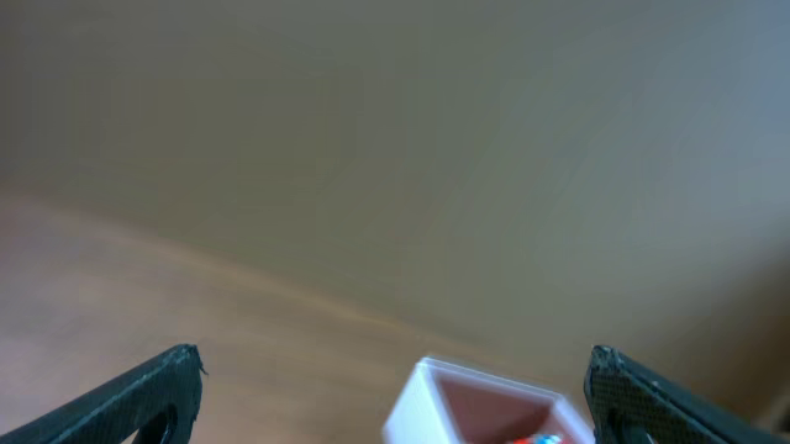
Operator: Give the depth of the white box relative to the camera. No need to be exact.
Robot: 43 centimeters.
